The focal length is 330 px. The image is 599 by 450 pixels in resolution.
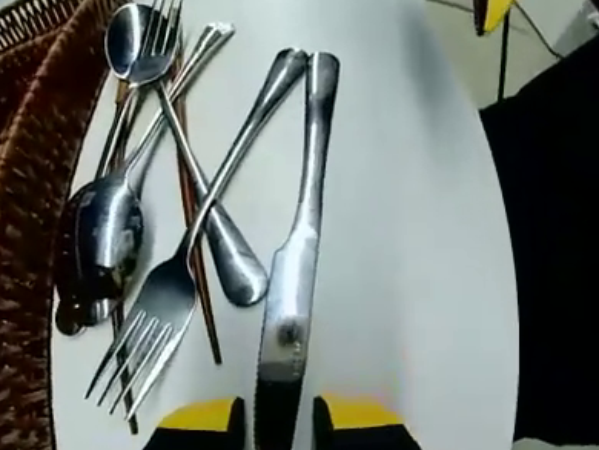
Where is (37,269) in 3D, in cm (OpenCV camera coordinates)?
(-12.1, 1.7, 11.4)

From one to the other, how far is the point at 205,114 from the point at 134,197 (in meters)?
0.065

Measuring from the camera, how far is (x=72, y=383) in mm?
112

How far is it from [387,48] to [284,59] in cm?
7.8

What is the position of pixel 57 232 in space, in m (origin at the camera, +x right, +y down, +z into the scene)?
(-0.120, 0.001, 0.130)

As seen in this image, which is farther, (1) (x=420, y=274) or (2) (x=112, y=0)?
(2) (x=112, y=0)

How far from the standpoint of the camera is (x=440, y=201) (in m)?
0.158

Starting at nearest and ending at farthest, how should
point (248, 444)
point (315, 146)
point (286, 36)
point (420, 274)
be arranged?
point (248, 444), point (420, 274), point (315, 146), point (286, 36)

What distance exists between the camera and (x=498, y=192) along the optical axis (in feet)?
0.536

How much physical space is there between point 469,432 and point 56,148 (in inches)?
9.81

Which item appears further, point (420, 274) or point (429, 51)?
point (429, 51)

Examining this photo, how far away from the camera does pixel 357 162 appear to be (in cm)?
16.3

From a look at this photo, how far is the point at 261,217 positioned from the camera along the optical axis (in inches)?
5.86

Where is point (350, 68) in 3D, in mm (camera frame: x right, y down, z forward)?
(35, -102, 192)

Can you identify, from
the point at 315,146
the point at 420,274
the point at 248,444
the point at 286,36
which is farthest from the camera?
the point at 286,36

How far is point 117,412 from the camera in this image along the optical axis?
0.109m

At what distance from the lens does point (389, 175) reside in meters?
0.161

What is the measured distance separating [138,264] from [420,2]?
0.323m

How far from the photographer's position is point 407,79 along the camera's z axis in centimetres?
19.2

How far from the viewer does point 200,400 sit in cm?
11.6

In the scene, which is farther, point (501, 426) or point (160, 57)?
point (160, 57)

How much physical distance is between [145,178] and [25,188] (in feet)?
0.208

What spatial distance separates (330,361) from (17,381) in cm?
14.3
